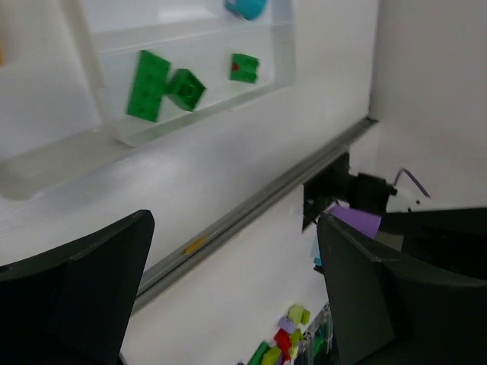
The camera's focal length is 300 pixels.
If the green brick at x=149, y=84 gets picked up only if it is not closer to the camera than the purple lego at x=284, y=323, does the green brick at x=149, y=84 get picked up?
No
Using a heat-style depth colormap where near is light and far is dark, would the green brick at x=149, y=84 or the purple lego at x=284, y=323 be the lighter patch? Answer the green brick at x=149, y=84 or the purple lego at x=284, y=323.
The green brick
If sunlight bounced off a mirror at the green brick at x=149, y=84 and landed on the purple lego at x=284, y=323, which way in the frame would the reflected light travel, right or left?
Right
If this image were shown on a transparent display and viewed from its front, is the purple lego at x=284, y=323 to the right or left of the green brick at x=149, y=84?
Right
